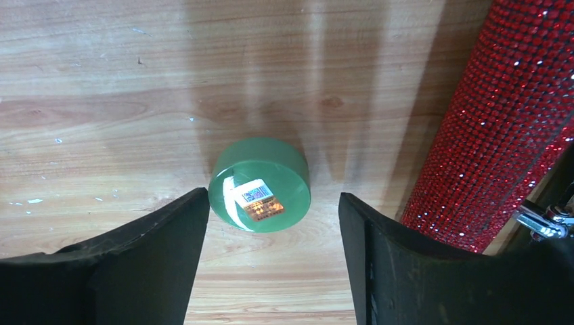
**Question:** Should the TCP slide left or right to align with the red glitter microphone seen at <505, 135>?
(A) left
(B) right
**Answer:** (B)

